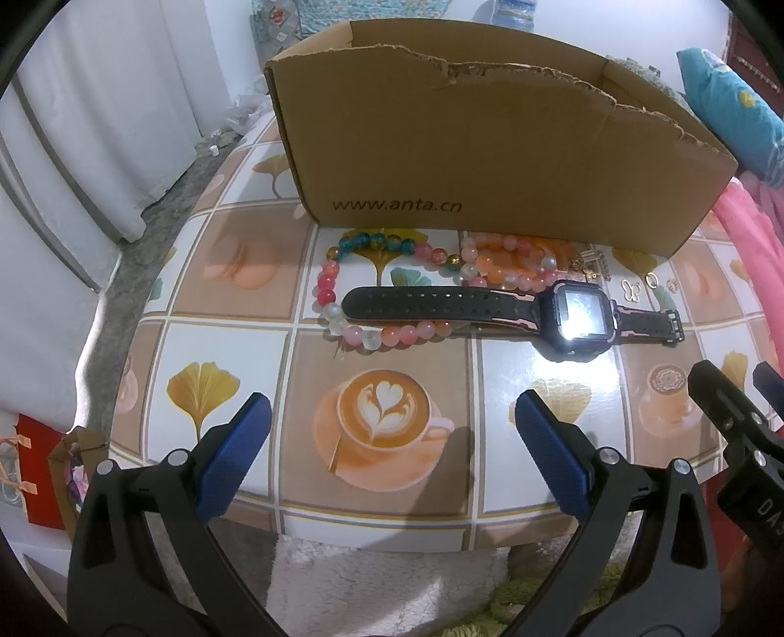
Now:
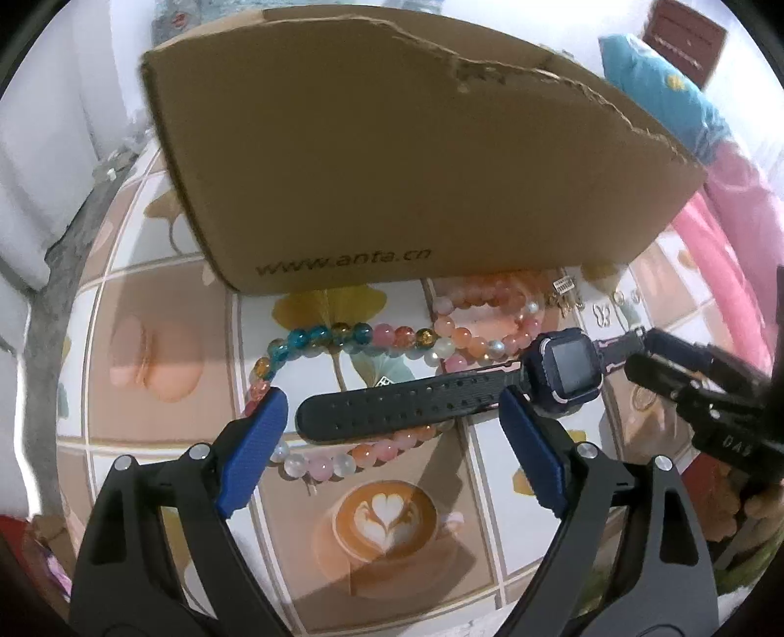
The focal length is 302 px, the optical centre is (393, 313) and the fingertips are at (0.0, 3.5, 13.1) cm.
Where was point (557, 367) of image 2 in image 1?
[568, 308]
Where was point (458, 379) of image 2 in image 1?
[472, 292]
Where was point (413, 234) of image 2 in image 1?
[446, 189]
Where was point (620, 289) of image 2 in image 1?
[654, 275]
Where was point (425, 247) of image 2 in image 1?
[456, 201]
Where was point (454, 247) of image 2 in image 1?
[480, 203]
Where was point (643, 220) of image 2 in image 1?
[667, 207]
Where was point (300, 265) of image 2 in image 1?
[363, 205]
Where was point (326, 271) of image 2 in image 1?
[382, 212]
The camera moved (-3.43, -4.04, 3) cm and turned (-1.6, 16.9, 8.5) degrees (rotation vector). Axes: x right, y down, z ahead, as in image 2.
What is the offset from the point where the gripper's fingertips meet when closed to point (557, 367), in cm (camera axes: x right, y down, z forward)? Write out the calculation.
Same point in image 1: (568, 308)
Lens distortion: large, but it mostly cancels out here
With the camera's turn undone = (568, 308) rotated by (1.6, -16.9, -8.5) degrees = (461, 284)
Shift in x = 461 − 557 = -96 px
Pixels from centre = 461 − 393 = 68 px
Depth = (focal length × move right − pixels from centre × move ahead) ÷ shift = (302 × (-3.43) − 68 × 3) ÷ (-96) = (-1035.86 − 204) ÷ (-96) = -1239.86 ÷ (-96) = 12.9 cm
Right of the camera ≈ 7.9 cm
Down from the camera ≈ 2.6 cm
From the fingertips = (right, down, depth) − fingertips = (7.9, 2.6, 12.9) − (0.0, 3.5, 13.1) = (7.9, -0.9, -0.2) cm
Would the fingertips close on that exact spot? no
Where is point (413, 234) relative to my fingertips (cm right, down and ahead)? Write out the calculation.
Same point in image 1: (446, 189)
Lens distortion: small
With the camera's turn undone = (446, 189) rotated by (1.6, -16.9, -8.5) degrees = (337, 179)
Shift in x = 337 − 413 = -76 px
Pixels from centre = 337 − 393 = -56 px
Depth = (focal length × move right − pixels from centre × move ahead) ÷ shift = (302 × (-3.43) − (-56) × 3) ÷ (-76) = (-1035.86 − (-168)) ÷ (-76) = -867.86 ÷ (-76) = 11.4 cm
Right of the camera = (x − centre x) × depth ÷ focal length = (413 − 393) × 11.4 ÷ 302 = 0.8 cm
Down from the camera = (y − centre y) × depth ÷ focal length = (234 − 313) × 11.4 ÷ 302 = -3.0 cm
From the fingertips = (right, down, depth) − fingertips = (0.8, -3.0, 11.4) − (0.0, 3.5, 13.1) = (0.8, -6.5, -1.7) cm
Would the fingertips close on that exact spot? no
